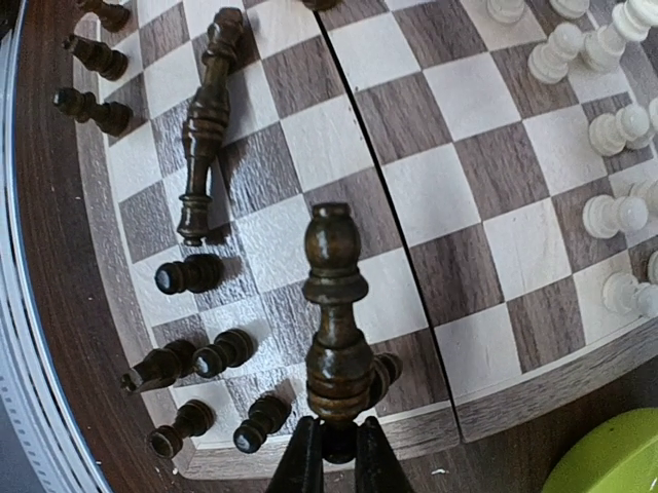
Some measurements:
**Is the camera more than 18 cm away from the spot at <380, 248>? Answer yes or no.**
No.

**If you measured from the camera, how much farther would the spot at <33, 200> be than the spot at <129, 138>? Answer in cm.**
4.8 cm.

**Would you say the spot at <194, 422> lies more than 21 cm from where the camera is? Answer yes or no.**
No.

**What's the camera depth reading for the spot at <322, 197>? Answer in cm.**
12.7 cm.

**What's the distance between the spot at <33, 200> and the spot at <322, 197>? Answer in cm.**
23.0 cm.

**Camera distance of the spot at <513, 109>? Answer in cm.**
11.3 cm.

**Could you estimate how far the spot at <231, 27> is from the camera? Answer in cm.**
11.9 cm.

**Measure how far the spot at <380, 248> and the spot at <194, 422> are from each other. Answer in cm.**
10.8 cm.

